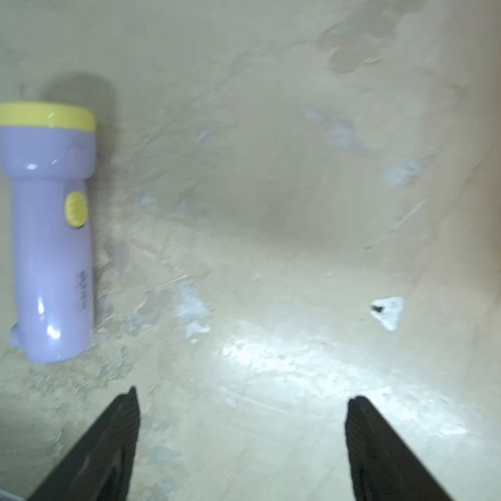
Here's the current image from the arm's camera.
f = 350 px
Can you confirm the lilac flashlight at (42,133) lies to the right of the end effector? Write 1 for yes and 0 for no.
0

If the gripper moves 7 centimeters in the direction it points, is it still short of the lilac flashlight, or not? Write 1 for yes and 0 for no.
1

Give the up/down error between the gripper's forward axis and the lilac flashlight, measured in the wrist camera view.
up: 5.1 centimeters

